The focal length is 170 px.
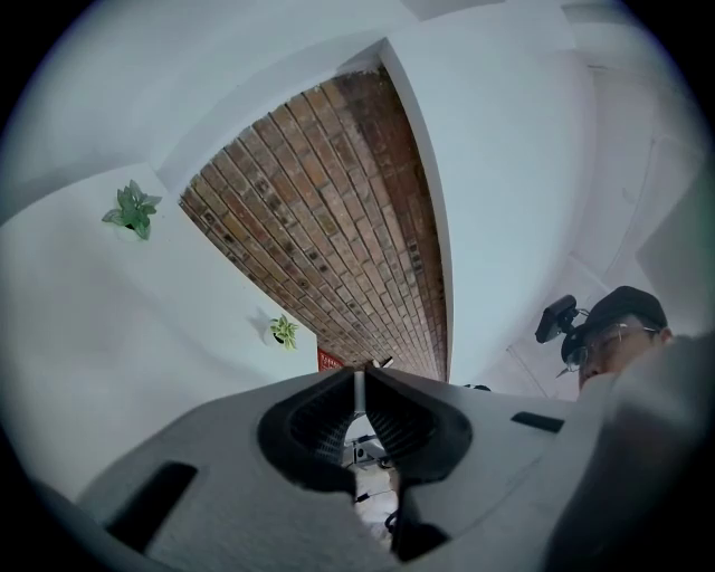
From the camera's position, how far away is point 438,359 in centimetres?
191.5

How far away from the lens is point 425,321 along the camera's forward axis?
3.992 ft

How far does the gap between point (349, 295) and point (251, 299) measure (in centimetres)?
50.5

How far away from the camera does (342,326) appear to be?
40.04 inches

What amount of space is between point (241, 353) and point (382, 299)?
748mm

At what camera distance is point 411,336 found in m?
1.32

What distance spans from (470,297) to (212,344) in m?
1.18

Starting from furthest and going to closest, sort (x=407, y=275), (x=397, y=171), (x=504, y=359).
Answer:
(x=504, y=359), (x=407, y=275), (x=397, y=171)

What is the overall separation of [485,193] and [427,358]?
1765 millimetres

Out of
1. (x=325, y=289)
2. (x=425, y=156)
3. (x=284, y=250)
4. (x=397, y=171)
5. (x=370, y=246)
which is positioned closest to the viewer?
(x=425, y=156)

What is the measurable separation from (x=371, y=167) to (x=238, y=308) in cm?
60.1

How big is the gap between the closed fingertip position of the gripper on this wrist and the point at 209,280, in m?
0.41

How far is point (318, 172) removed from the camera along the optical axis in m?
0.49

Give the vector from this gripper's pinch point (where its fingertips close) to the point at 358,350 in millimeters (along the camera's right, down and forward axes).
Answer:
(-8, 446, 1135)

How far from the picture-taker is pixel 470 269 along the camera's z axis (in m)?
0.75

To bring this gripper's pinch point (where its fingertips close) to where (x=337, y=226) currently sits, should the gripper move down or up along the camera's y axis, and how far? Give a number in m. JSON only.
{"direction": "up", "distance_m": 0.281}

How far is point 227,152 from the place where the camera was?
36.5cm

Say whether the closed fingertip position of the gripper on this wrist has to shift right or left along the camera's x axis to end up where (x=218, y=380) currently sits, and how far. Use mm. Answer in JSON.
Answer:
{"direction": "left", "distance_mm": 268}

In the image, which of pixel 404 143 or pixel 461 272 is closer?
pixel 404 143

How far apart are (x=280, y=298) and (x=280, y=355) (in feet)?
1.30

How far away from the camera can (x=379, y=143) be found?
0.47m

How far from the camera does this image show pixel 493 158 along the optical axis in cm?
41.1

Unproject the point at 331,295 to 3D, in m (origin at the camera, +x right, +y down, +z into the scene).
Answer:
(-0.135, 0.051, 0.837)

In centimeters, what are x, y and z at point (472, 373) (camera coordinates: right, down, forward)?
(227.0, 176.7, 276.9)

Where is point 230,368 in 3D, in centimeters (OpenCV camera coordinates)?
(-25.8, 16.8, 27.4)

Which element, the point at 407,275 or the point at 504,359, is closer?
the point at 407,275

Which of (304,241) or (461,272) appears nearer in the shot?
(304,241)
